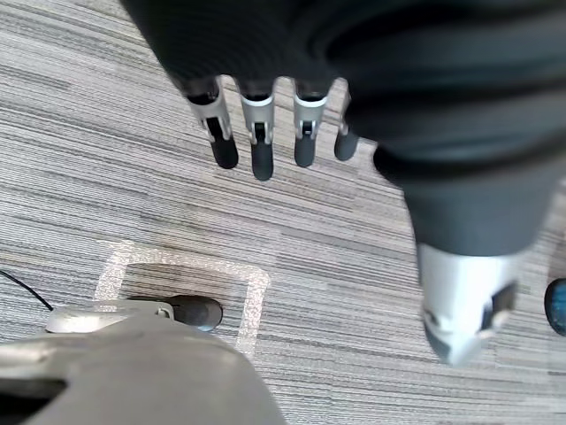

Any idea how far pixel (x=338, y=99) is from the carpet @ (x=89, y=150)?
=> 58.6 cm.
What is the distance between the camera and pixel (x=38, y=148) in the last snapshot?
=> 50.9 cm.
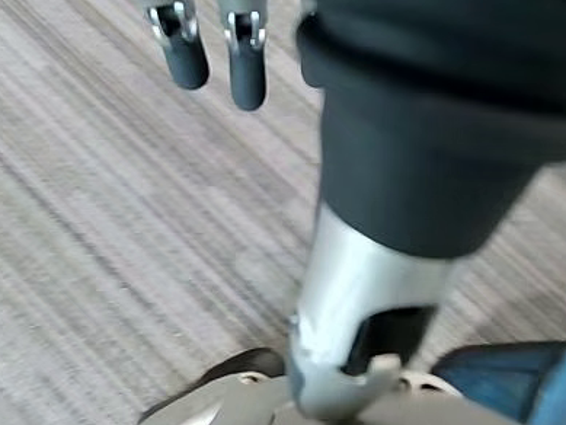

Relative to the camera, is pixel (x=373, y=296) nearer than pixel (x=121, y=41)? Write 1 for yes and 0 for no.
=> 1
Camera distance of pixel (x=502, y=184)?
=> 5.6 cm.
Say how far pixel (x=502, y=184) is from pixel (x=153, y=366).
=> 57.7 cm.
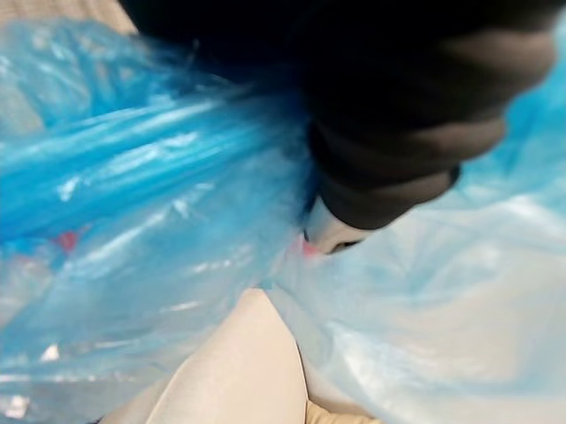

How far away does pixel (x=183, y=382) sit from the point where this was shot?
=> 48.3 cm.
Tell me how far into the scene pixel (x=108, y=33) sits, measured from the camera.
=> 8.6 cm.
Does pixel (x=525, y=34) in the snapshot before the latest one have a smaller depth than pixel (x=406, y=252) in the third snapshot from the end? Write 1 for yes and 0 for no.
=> 1
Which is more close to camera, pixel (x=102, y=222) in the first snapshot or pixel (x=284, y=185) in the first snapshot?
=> Pixel (x=102, y=222) in the first snapshot.
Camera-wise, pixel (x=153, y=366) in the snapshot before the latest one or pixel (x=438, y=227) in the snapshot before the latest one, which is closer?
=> Pixel (x=438, y=227) in the snapshot before the latest one.
